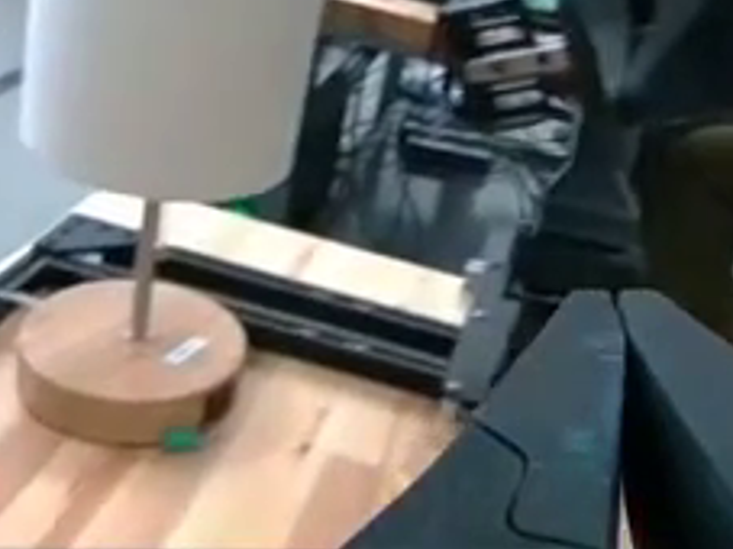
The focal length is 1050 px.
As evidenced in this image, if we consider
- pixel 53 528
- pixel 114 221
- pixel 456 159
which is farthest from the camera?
pixel 456 159

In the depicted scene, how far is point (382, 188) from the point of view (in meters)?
2.821

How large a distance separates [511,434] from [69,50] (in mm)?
535

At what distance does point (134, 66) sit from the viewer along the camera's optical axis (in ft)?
1.833

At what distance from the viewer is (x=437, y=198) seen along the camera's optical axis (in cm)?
281.6

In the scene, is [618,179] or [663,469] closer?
[663,469]

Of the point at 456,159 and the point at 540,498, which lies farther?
the point at 456,159

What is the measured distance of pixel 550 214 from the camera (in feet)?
2.291

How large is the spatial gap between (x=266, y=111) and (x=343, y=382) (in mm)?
242

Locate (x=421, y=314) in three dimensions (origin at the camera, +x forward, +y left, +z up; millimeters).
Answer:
(836, -46, -31)

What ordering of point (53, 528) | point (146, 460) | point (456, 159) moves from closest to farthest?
point (53, 528) < point (146, 460) < point (456, 159)

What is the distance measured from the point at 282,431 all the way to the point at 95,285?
17.1 centimetres

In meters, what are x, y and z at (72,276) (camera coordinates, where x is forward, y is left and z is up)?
(0.806, 0.210, 0.001)

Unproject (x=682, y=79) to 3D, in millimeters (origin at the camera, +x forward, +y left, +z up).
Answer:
(364, -115, 70)

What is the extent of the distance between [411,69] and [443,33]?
8.166ft

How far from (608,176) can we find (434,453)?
8.62 inches

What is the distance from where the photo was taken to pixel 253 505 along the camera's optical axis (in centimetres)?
64.8

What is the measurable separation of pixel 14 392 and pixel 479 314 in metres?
0.326

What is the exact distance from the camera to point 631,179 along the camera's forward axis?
69.6 centimetres

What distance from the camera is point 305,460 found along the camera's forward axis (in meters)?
0.689

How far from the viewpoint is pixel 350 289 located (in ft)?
2.822

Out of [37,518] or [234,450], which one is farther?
[234,450]

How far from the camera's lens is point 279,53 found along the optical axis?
0.585 m
